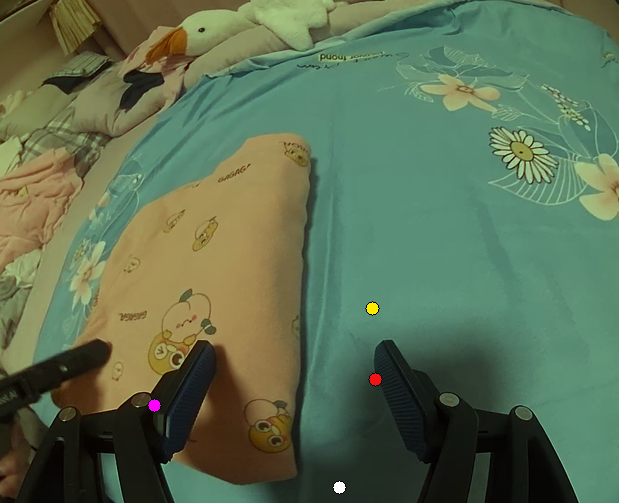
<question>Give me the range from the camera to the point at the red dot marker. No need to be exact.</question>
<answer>123 millimeters</answer>
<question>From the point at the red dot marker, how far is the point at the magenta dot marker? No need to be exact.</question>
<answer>100 millimeters</answer>
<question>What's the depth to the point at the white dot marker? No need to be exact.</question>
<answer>94 millimeters</answer>
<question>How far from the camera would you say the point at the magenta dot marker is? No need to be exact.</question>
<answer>63 millimeters</answer>
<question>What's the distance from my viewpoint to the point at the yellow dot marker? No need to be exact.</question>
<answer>144 millimeters</answer>
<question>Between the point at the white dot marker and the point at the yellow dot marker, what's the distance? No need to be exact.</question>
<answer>95 millimeters</answer>
